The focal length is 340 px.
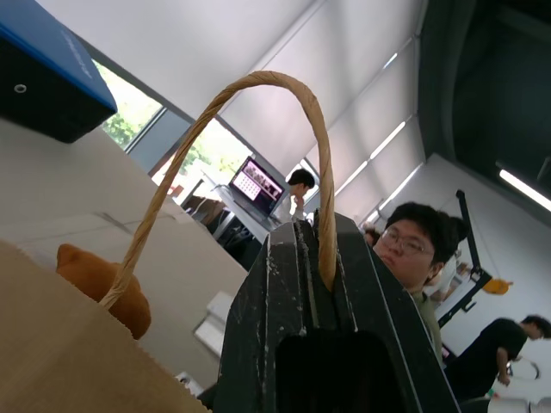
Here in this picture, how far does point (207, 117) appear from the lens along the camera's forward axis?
0.11m

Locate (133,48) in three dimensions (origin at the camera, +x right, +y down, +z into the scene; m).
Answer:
(-0.434, -0.485, 1.025)

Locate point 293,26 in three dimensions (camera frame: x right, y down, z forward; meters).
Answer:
(0.075, -0.796, 1.480)

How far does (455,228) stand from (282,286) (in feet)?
3.10

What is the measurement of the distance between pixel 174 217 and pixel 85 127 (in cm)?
23.9

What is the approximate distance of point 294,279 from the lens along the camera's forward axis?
65 millimetres

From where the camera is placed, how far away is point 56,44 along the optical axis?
1.631 feet

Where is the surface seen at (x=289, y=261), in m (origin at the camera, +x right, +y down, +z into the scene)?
(0.003, 0.011, 0.069)

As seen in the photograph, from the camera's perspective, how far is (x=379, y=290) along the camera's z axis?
62 millimetres

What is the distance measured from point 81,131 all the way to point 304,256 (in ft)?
2.02

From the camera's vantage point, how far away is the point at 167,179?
113 mm

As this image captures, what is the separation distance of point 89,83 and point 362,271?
587 mm

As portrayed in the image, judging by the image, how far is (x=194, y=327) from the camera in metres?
0.45

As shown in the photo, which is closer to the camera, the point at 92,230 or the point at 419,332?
the point at 419,332

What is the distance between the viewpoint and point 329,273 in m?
0.07

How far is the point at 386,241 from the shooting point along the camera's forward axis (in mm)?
896

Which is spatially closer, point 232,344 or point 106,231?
point 232,344

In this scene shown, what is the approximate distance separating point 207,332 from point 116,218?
0.22m

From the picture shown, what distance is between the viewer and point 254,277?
2.69 inches

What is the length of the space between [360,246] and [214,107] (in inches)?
2.74
